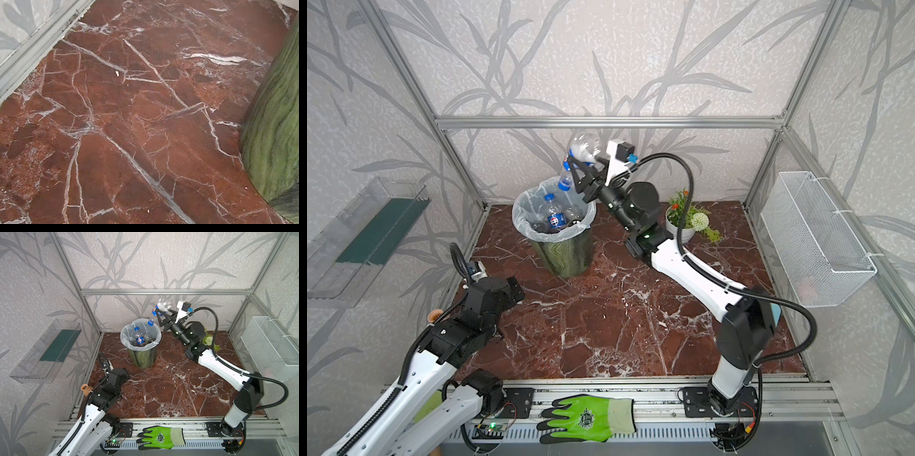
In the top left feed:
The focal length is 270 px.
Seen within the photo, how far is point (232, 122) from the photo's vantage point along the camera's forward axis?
36.0 cm

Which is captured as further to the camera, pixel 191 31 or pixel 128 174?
pixel 191 31

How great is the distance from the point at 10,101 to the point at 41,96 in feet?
0.114

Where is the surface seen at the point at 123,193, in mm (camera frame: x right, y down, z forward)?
(-28, 84, 296)

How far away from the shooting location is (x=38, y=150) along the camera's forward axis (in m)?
0.314

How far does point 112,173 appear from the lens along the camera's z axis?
12.10 inches

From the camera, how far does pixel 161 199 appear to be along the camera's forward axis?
29.6cm

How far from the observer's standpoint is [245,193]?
30.7 cm

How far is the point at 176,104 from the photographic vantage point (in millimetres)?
367

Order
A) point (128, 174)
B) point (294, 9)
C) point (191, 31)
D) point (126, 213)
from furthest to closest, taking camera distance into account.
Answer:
point (294, 9) → point (191, 31) → point (128, 174) → point (126, 213)

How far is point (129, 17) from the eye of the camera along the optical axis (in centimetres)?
44.7

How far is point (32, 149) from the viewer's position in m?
0.314

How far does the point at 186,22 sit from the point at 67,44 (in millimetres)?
189

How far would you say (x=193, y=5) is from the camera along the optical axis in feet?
1.569

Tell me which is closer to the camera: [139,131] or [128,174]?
[128,174]

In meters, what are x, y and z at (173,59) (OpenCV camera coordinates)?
(0.036, -0.070, 0.408)

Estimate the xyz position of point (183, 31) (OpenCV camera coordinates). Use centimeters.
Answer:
(5.6, -11.8, 44.3)

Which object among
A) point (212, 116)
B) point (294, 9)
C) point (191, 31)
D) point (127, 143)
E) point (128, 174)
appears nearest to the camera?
point (128, 174)

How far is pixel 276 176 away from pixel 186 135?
0.114m

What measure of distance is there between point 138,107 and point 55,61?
130 millimetres

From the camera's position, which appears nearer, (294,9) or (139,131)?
(139,131)

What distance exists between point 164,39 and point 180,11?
7.2 cm

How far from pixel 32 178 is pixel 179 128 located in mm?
177
